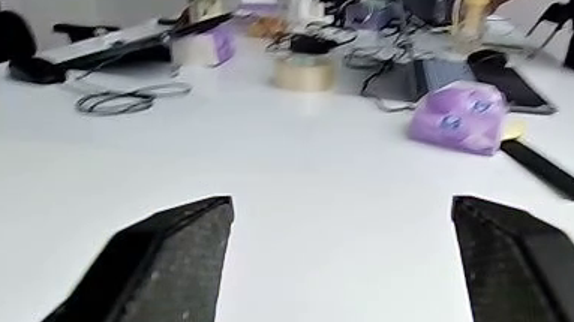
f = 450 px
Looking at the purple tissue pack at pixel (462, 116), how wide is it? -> It measures about 4.4 inches.
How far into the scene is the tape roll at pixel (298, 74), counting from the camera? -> The tape roll at pixel (298, 74) sits about 30.8 inches away.
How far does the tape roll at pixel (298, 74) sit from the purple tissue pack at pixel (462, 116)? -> It's about 12.9 inches.
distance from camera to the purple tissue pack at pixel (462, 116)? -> The camera is 22.8 inches from the purple tissue pack at pixel (462, 116).
